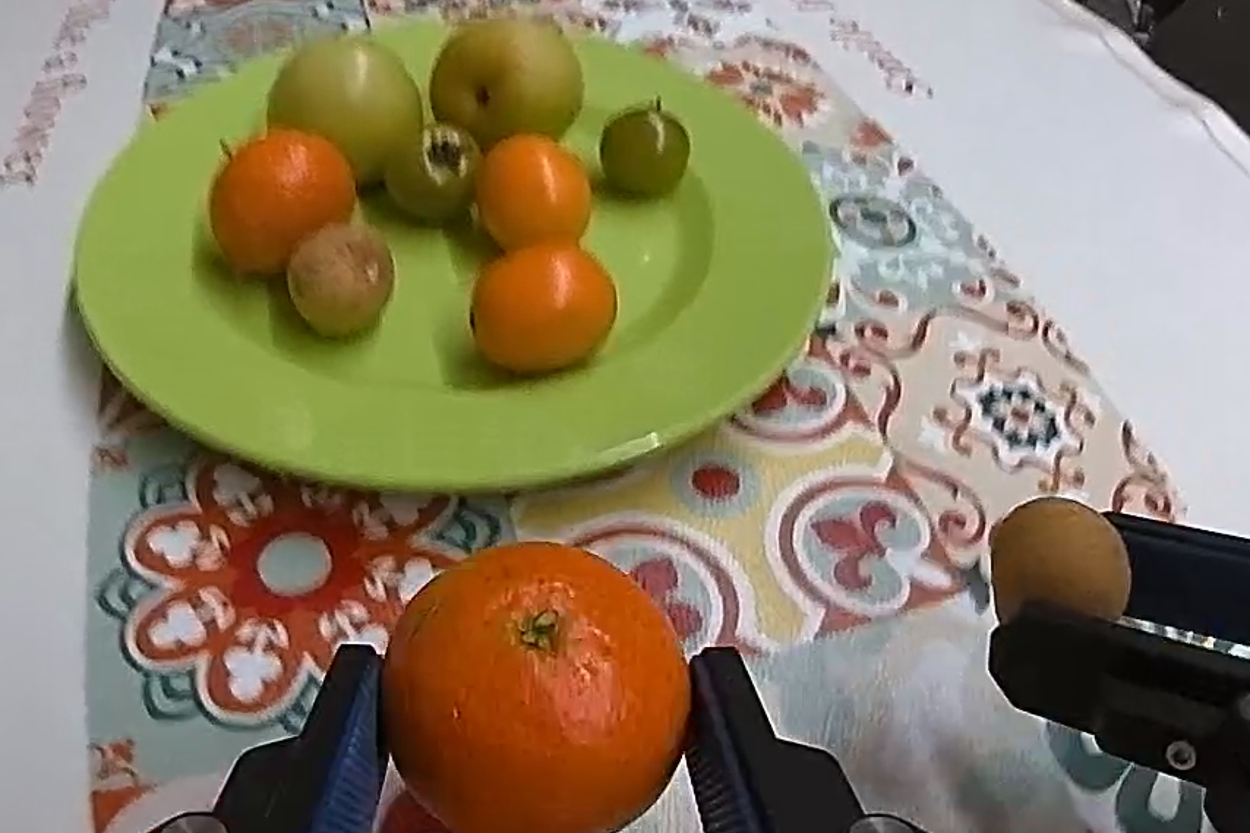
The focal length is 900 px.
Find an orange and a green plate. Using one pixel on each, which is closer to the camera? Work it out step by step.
Orange: pixel (536, 696), depth ~ 10.0 cm
Green plate: pixel (738, 385), depth ~ 20.2 cm
Comparison: 10.0 < 20.2
Closer: orange
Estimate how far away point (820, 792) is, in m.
0.09
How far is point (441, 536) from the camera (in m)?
0.20
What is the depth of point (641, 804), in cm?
10.6
